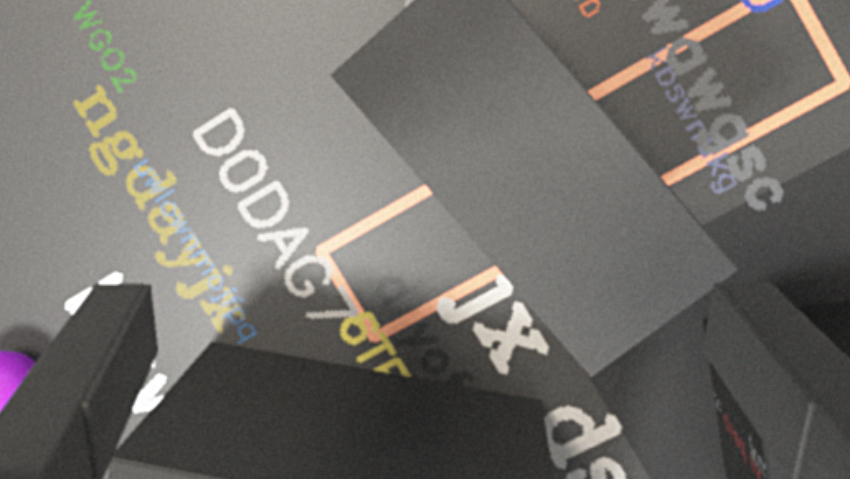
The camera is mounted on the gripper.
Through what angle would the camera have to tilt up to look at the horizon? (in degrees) 75
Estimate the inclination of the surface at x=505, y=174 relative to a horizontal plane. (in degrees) 0
